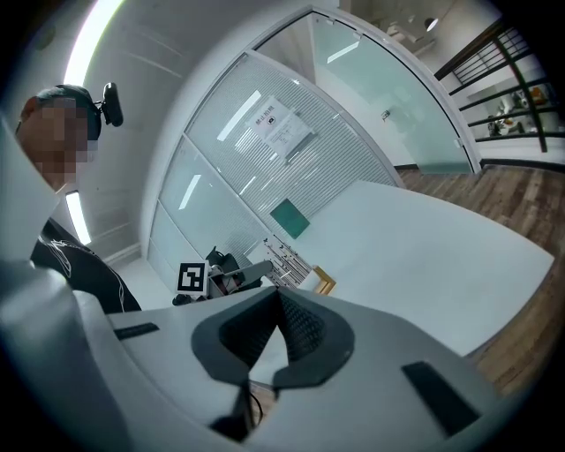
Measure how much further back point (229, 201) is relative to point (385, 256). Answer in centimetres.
108.7
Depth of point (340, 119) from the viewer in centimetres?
81.6
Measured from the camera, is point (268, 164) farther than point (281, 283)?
yes
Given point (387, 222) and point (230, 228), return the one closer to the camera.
point (387, 222)
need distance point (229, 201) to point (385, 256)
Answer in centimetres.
134.4
